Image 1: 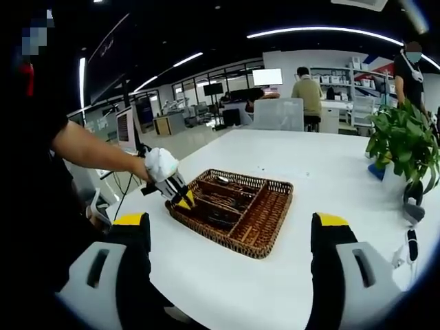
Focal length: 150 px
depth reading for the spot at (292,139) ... 35 inches
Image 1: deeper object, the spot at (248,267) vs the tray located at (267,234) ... the tray located at (267,234)
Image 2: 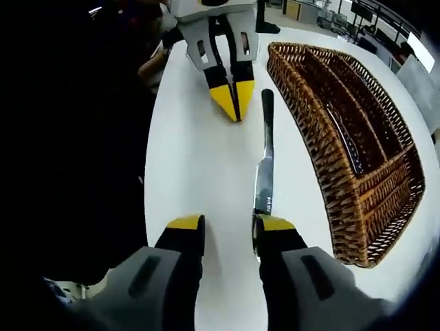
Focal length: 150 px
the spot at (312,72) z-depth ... 8 inches
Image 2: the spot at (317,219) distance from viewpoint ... 5 inches
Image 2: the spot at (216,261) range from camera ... 5 inches
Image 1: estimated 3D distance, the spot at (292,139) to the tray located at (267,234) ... 29 inches
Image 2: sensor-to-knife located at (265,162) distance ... 6 inches
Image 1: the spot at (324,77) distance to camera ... 147 inches
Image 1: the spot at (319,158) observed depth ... 24 inches
